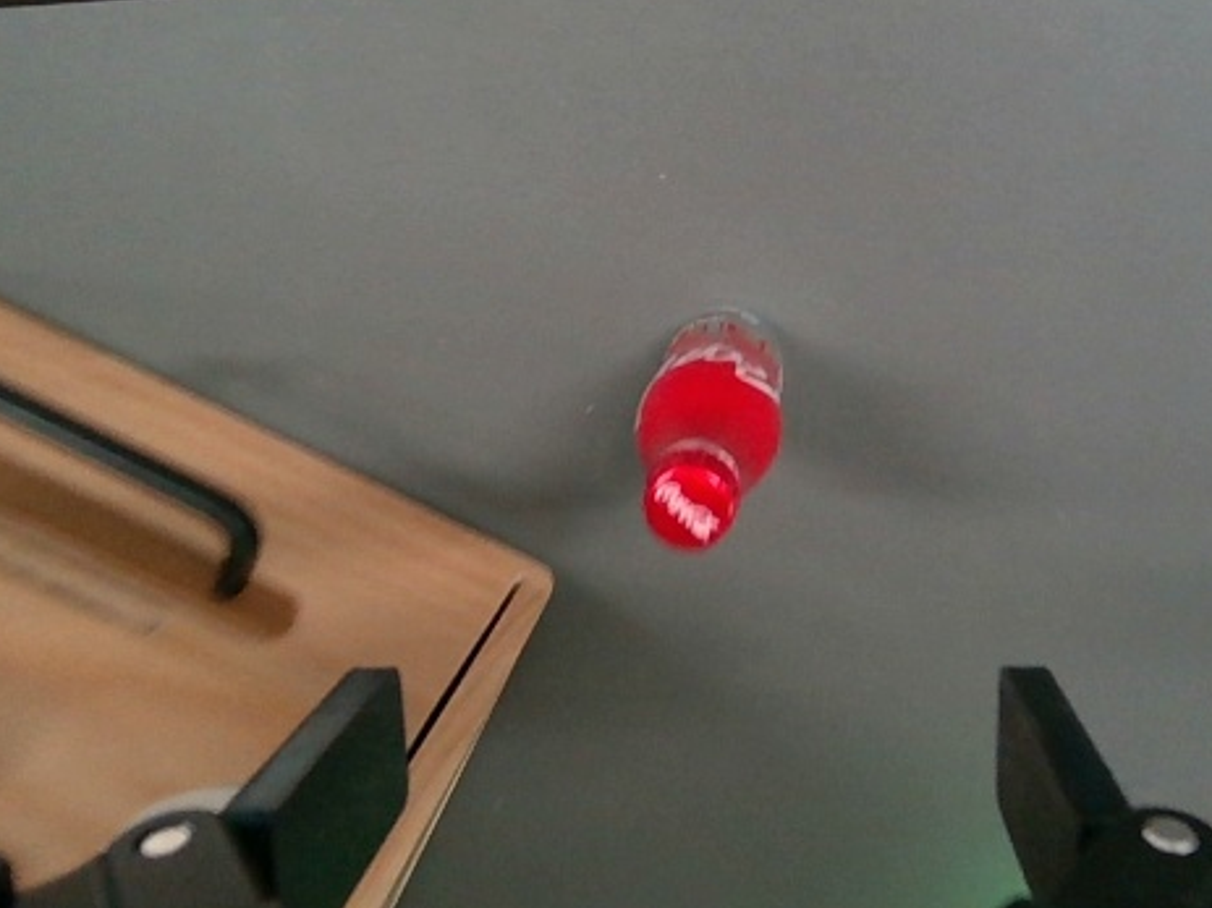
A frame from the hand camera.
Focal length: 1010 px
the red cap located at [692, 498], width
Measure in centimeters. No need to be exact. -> Somewhere near 3 cm.
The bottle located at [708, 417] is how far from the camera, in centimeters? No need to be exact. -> Close to 35 cm.
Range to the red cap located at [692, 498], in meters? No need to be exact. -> Depth: 0.31 m.
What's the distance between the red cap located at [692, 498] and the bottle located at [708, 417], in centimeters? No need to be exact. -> Somewhere around 5 cm.
